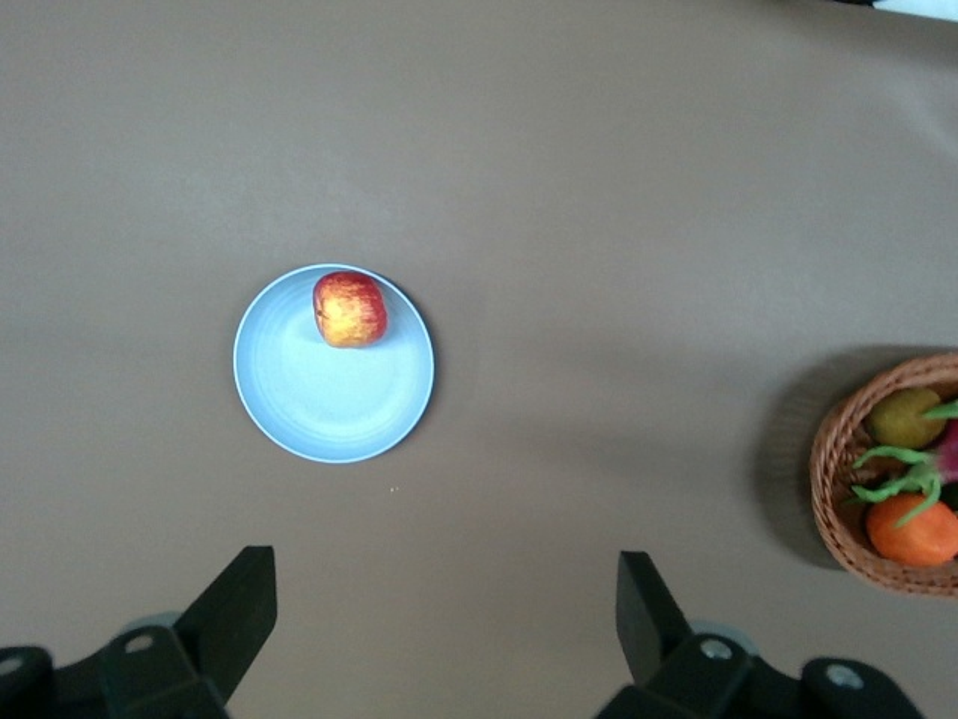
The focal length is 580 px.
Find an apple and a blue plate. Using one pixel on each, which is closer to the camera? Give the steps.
Apple: pixel (348, 298), depth ≈ 52.2 cm
Blue plate: pixel (334, 405), depth ≈ 60.0 cm
Depths: 52.2 < 60.0
Closer to the camera: apple
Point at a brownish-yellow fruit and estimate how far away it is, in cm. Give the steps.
Location: (895, 423)
Opposite edges: (905, 390), (905, 447)
Apparent size = 447 - 390 = 57 px
True size ≈ 5.5 cm
Distance = focal length * true size / apparent size = 580 * 5.5 / 57 = 56.0 cm
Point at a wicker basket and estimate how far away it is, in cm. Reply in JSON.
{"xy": [843, 441], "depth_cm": 54.3}
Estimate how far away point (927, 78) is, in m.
0.56
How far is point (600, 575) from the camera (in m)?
0.64
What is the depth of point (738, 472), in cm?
61.9
